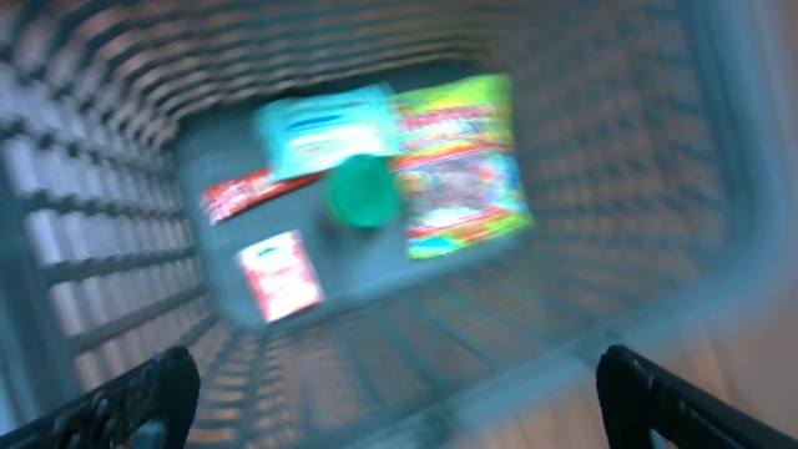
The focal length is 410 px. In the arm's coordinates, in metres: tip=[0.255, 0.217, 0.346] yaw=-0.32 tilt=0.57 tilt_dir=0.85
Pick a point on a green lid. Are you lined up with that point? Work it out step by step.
Green lid: at (362, 187)
Spot straight below the gripper: (320, 276)
Offset right in the picture: about 0.029 m
Offset up in the picture: about 0.081 m
Picture right, in the arm's axes = (cos(yaw), sin(yaw)) = (cos(-0.32), sin(-0.32)) = (0.949, -0.315)
Picture up, in the arm's axes = (-sin(yaw), cos(yaw)) = (0.315, 0.949)
Move = offset right * picture right + offset up * picture up = 0.029 * (0.949, -0.315) + 0.081 * (0.315, 0.949) = (0.053, 0.068) m
Target = tip + move = (0.255, 0.217) + (0.053, 0.068) = (0.308, 0.285) m
Length of the move = sqrt(0.053^2 + 0.068^2) = 0.086 m
Lined up (within 0.02 m)? 0.086 >= 0.02, so no
